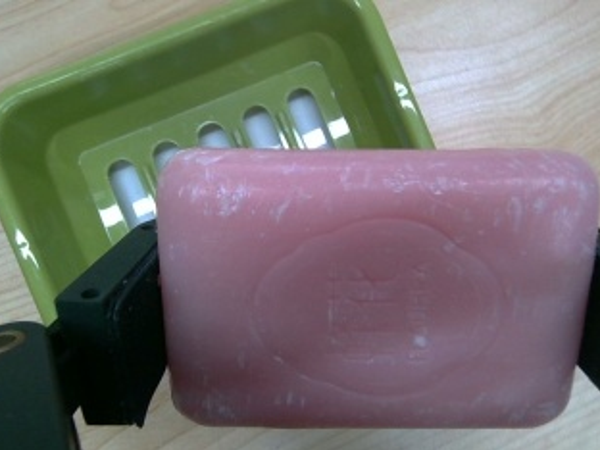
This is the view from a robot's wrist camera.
wondering how long the pink soap bar is 0.074 metres
teleop here, will the pink soap bar fit between the pads at 0.02 metres open? Return a boolean. False
As seen in the photo, which lies farther from the camera: the green soap dish or the pink soap bar? The green soap dish
Give an estimate of the distance between the pink soap bar at (377,272) and the green soap dish at (91,120). 0.123 metres
